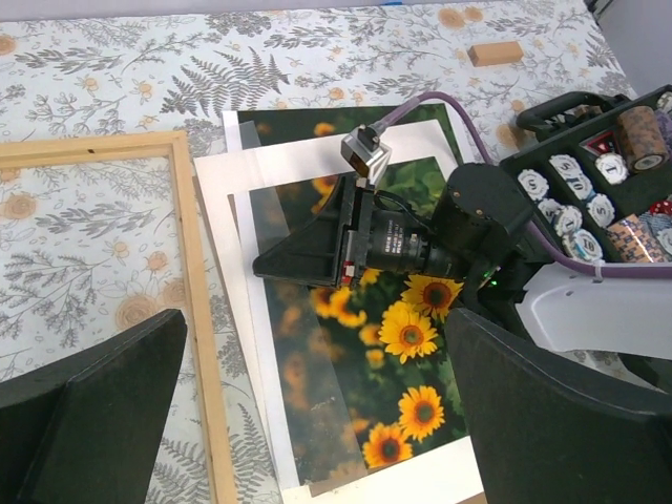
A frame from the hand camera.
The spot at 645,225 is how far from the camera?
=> about 51.3 cm
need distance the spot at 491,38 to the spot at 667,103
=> about 24.5 cm
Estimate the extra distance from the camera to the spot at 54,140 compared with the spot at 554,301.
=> about 11.6 cm
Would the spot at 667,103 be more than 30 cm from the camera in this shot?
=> yep
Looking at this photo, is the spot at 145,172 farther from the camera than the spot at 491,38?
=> nope
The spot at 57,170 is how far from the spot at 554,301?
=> about 47.5 cm
